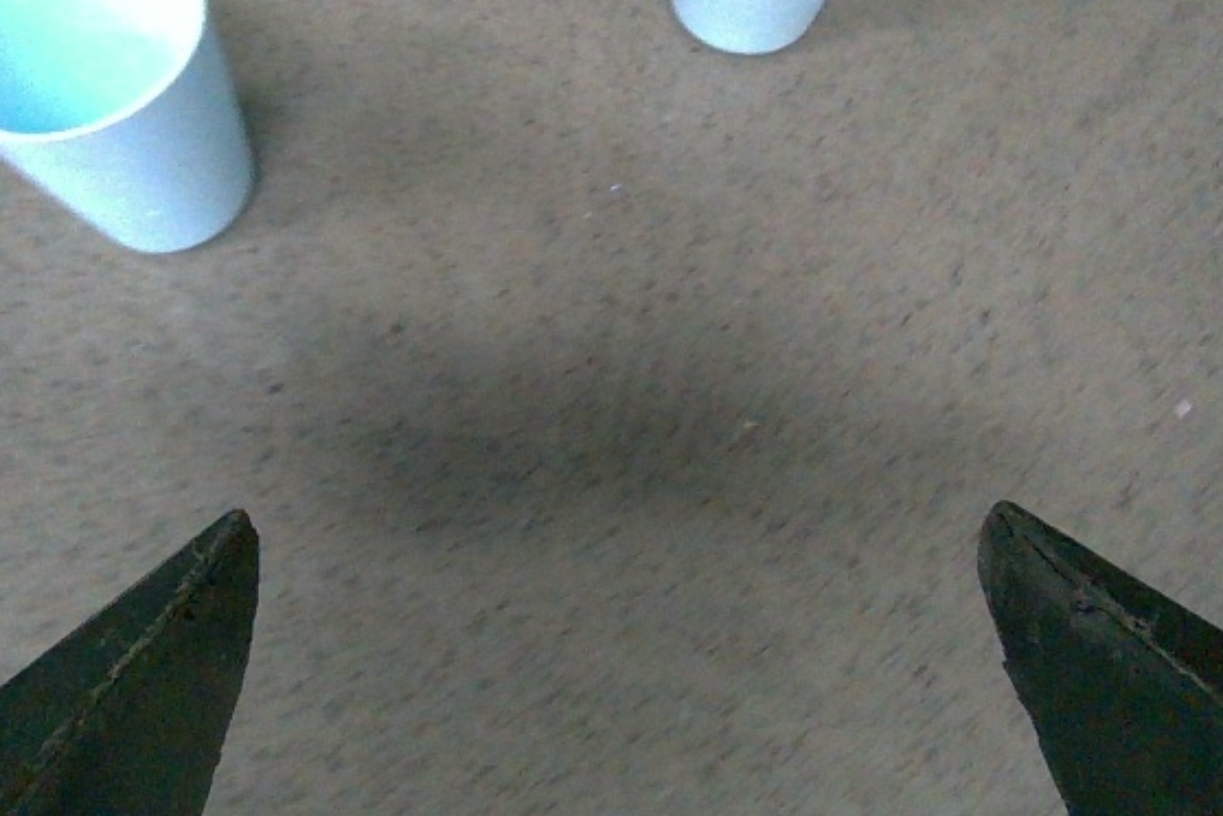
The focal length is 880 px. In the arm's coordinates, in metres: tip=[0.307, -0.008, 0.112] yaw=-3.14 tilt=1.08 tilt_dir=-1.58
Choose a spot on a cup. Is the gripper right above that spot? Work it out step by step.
Cup: pixel (69, 49)
Going straight down, the gripper lands at: (553, 726)
Error right in the image ≈ -0.156 m
Error up in the image ≈ 0.181 m
Image right, in the arm's axes = (cos(yaw), sin(yaw)) = (cos(-3.14), sin(-3.14)) = (-1.000, -0.002)
Image up, in the arm's axes = (-sin(yaw), cos(yaw)) = (0.002, -1.000)
Move = error right × image right + error up × image up = -0.156 × (-1.000, -0.002) + 0.181 × (0.002, -1.000) = (0.156, -0.181) m
New position = tip + move = (0.307, -0.008) + (0.156, -0.181) = (0.463, -0.189) m
Distance to move = √(0.156² + (-0.181)²) = 0.239 m
Lined up (within 0.02 m)? 0.239 ≥ 0.02, so no
